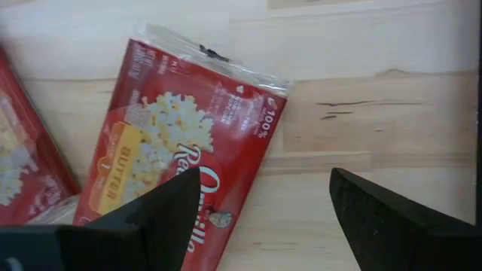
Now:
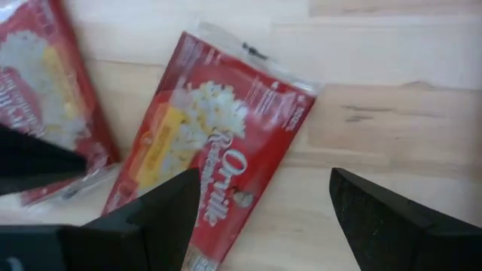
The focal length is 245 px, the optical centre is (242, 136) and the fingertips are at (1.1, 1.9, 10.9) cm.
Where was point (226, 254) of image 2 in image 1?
out of view
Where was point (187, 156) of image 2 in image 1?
[153, 179]
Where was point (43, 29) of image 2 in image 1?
out of view
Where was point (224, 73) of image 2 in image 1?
[182, 81]
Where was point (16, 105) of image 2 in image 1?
out of view
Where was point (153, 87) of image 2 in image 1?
[104, 105]
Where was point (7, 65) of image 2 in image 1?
out of view
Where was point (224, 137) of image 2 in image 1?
[191, 153]
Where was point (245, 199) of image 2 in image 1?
[222, 219]
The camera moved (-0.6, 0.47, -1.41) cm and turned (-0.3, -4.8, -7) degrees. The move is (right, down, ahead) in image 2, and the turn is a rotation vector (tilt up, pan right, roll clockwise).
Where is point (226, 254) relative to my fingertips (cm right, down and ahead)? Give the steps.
In image 1: out of view, so can't triangulate
Estimated depth ≈ 14.1 cm
Right of the camera = (x − centre x) × depth / focal length = (226 − 242) × 14.1 / 245 = -0.9 cm
Down from the camera = (y − centre y) × depth / focal length = (254 − 136) × 14.1 / 245 = 6.8 cm
Offset = (right, down, depth) − fingertips = (-0.9, 6.8, 14.1) − (1.1, 1.9, 10.9) = (-2.0, 4.9, 3.2) cm
Would the fingertips close on that exact spot? no
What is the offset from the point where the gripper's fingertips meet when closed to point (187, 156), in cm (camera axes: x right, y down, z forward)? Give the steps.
In image 1: (153, 179)
Lens distortion: small
Without the rotation = (153, 179) rotated by (0.3, 4.8, 7) degrees = (171, 167)
Shift in x = 171 − 187 = -16 px
Pixels from centre = 171 − 242 = -71 px
Depth = (focal length × move right − pixels from centre × move ahead) / shift = (245 × (-0.6) − (-71) × (-1.41)) / (-16) = (-147 − 100.11) / (-16) = -247.11 / (-16) = 15.4 cm
Right of the camera = (x − centre x) × depth / focal length = (187 − 242) × 15.4 / 245 = -3.5 cm
Down from the camera = (y − centre y) × depth / focal length = (156 − 136) × 15.4 / 245 = 1.3 cm
Offset = (right, down, depth) − fingertips = (-3.5, 1.3, 15.4) − (1.1, 1.9, 10.9) = (-4.6, -0.6, 4.5) cm
Would the fingertips close on that exact spot? no
